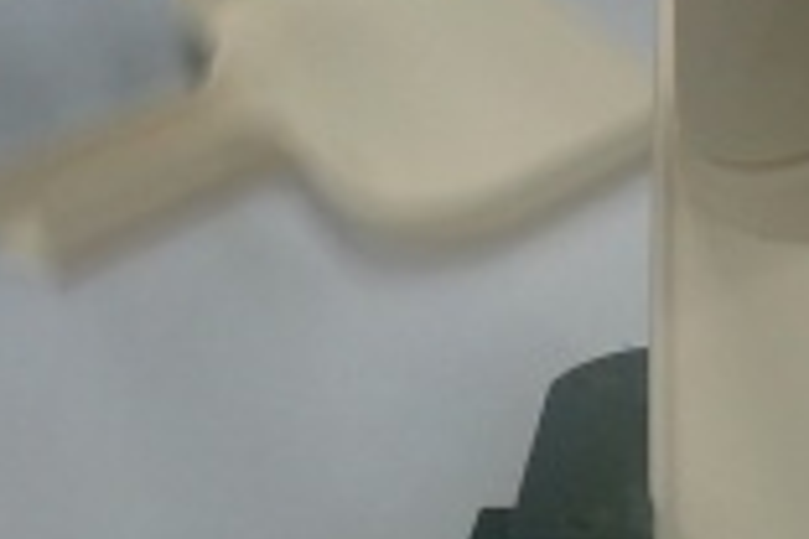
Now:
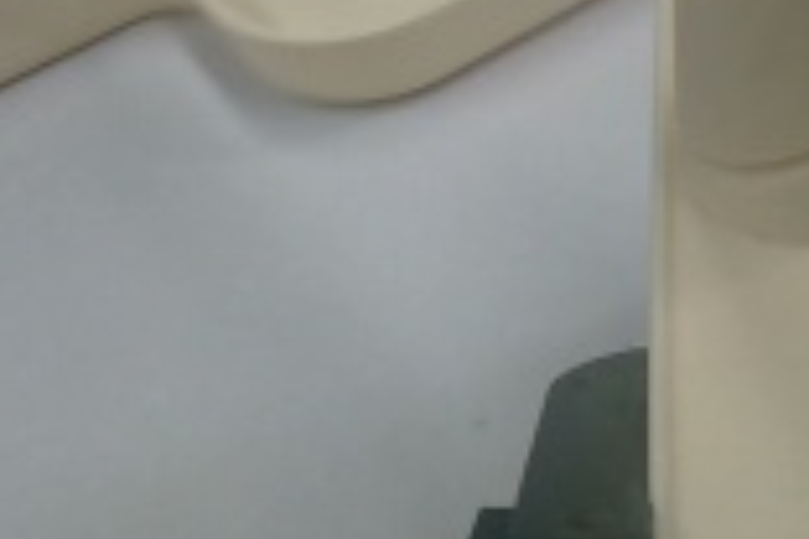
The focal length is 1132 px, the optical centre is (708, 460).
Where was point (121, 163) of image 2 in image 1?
[249, 304]
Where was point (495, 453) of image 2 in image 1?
out of view
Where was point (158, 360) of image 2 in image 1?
[285, 469]
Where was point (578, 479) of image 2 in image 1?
on the gripper
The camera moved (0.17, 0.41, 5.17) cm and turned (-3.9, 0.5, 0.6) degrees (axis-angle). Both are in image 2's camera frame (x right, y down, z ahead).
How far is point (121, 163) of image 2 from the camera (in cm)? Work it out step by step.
Match in image 1: (249, 304)
Lens distortion: small
Without the rotation = (249, 304) rotated by (3.9, -0.5, -0.6) degrees = (230, 229)
Disparity in x = 230 - 121 = 109 px
Pixels from centre = 230 - 708 = -478 px
Depth = (focal length * move right - pixels from centre * move ahead) / disparity = (1132 * 0.17 - (-478) * 5.17) / 109 = (192.44 - (-2471.26)) / 109 = 2663.7 / 109 = 24.4 cm
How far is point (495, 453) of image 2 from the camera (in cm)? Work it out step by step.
Match in image 1: out of view, so can't triangulate
Depth by eye ≈ 19.3 cm
